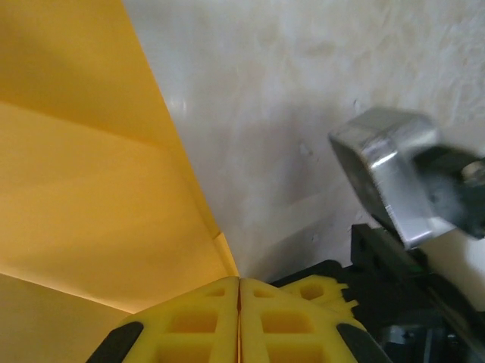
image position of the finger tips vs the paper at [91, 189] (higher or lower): Lower.
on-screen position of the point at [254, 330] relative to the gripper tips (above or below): Below.
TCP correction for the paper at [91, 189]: 4.3 cm to the left; 3.3 cm up.
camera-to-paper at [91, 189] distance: 8.5 cm.
